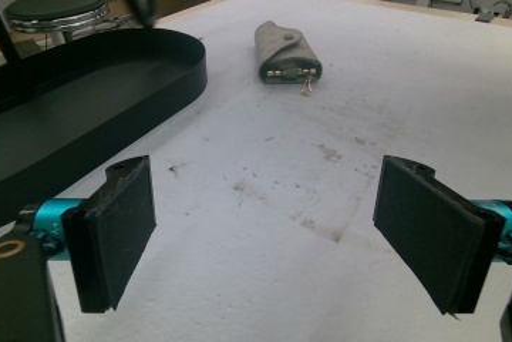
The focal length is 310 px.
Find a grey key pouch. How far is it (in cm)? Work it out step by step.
Pixel: (289, 60)
Edges: (258, 55), (310, 49)
Apparent span = √((310 − 258)² + (55 − 49)²) = 52 px
Real span ≈ 5.3 cm
Distance from the camera = focal length × real span ÷ apparent span = 310 × 5.3 ÷ 52 = 31.6 cm
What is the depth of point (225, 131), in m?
0.25
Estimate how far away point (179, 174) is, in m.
0.21
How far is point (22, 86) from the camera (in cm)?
28.7
